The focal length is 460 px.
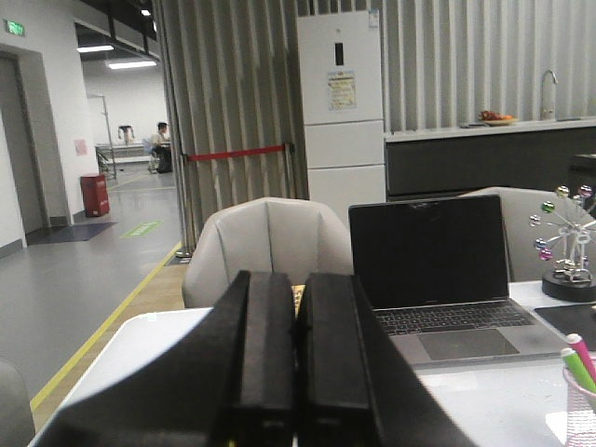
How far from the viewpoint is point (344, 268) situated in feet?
3.936

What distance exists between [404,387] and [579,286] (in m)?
0.963

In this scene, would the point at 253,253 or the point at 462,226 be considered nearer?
the point at 462,226

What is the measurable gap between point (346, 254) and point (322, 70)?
7.630ft

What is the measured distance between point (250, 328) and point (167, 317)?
0.927m

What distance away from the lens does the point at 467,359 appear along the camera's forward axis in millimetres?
698

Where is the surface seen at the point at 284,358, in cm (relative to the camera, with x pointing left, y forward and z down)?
(0.3, 8.4, 2.9)

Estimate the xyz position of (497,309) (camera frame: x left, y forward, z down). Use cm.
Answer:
(-36.8, 85.1, 19.8)

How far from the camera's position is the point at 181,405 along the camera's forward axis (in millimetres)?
66

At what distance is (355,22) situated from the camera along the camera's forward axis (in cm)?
318.5

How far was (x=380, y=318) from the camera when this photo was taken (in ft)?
2.788

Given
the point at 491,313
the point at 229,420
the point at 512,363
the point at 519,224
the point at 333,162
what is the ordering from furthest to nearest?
the point at 333,162, the point at 519,224, the point at 491,313, the point at 512,363, the point at 229,420

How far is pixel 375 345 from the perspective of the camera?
8.6 cm

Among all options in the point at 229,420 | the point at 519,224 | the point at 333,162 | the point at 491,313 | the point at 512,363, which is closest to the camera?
the point at 229,420

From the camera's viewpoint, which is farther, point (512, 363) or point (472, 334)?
point (472, 334)

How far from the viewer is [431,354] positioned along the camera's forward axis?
2.355ft

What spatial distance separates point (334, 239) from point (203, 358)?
115.6cm

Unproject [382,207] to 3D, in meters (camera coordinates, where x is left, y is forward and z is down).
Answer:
(-0.163, 0.892, 0.009)

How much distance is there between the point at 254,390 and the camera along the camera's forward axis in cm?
7.5

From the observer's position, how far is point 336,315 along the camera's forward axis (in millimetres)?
95

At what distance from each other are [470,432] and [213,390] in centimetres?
58.8

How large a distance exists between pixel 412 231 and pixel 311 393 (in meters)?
0.851

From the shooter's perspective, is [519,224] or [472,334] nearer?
[472,334]
